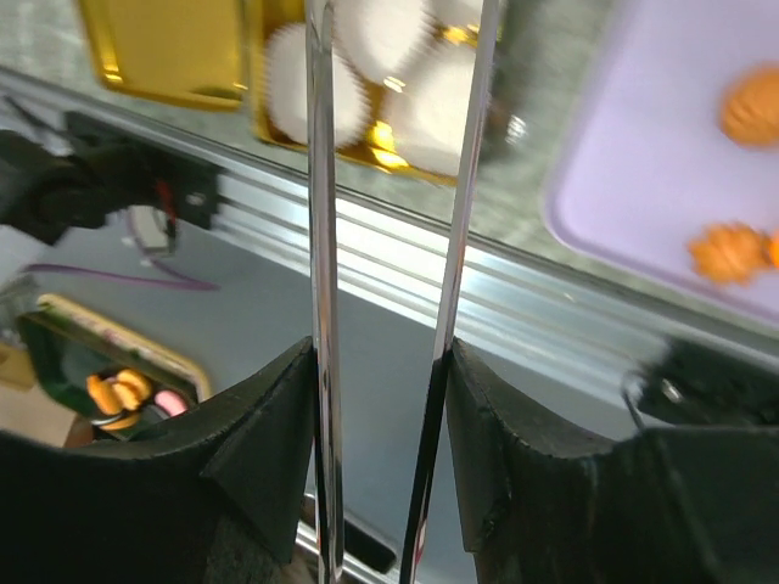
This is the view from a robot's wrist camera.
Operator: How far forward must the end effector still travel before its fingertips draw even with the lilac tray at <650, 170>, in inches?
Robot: 6.6 in
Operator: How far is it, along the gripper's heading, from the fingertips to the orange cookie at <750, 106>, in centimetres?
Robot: 15.7 cm
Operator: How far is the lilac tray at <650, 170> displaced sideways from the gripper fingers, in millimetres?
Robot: Right by 161 mm
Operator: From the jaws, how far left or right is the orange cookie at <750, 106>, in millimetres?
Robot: Right by 192 mm
